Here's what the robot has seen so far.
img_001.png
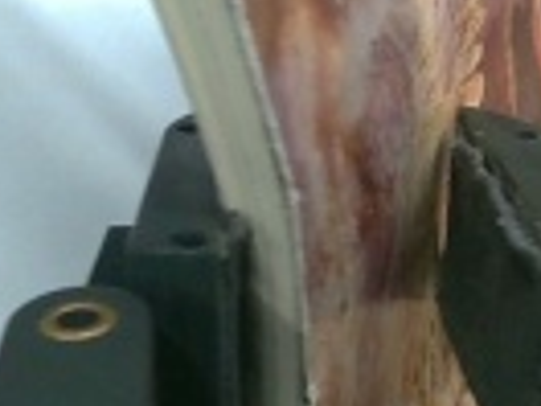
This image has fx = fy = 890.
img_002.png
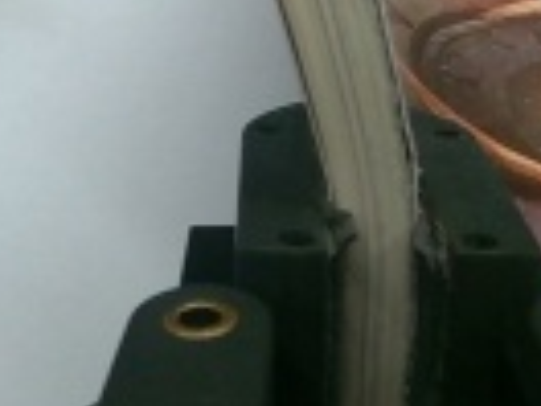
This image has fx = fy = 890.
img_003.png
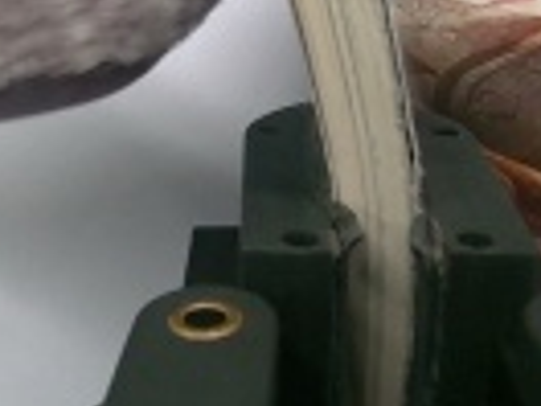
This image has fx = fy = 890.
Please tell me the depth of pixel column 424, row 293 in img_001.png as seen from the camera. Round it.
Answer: Its depth is about 10 centimeters.
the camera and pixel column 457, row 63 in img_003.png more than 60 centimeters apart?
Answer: no
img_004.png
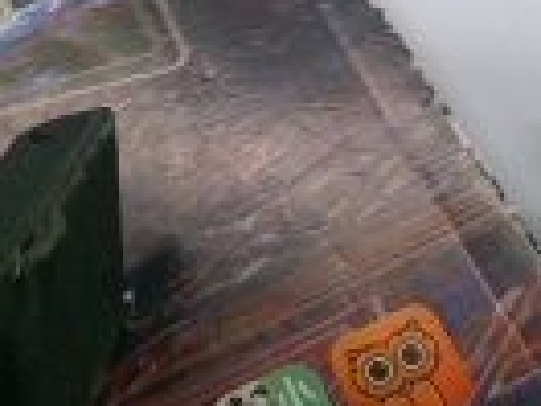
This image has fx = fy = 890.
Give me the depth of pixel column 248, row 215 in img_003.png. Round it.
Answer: That's 8 centimeters.
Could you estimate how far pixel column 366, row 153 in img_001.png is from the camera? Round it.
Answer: Maybe 8 centimeters.
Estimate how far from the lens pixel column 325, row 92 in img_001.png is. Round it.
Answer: Approximately 7 centimeters.
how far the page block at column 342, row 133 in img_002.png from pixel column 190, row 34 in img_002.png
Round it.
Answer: roughly 17 centimeters
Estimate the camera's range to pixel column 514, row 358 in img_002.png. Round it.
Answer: Looks like 8 centimeters.
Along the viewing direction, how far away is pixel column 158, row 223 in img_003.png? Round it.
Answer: Approximately 22 centimeters.
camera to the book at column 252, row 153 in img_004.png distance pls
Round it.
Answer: It's roughly 10 centimeters from the lens.
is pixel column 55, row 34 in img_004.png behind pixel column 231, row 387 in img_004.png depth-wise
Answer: yes
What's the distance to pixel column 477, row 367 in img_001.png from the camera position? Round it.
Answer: 9 centimeters or so.
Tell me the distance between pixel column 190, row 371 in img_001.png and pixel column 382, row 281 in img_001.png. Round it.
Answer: About 2 centimeters apart.
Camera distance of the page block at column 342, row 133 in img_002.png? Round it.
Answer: Close to 8 centimeters.
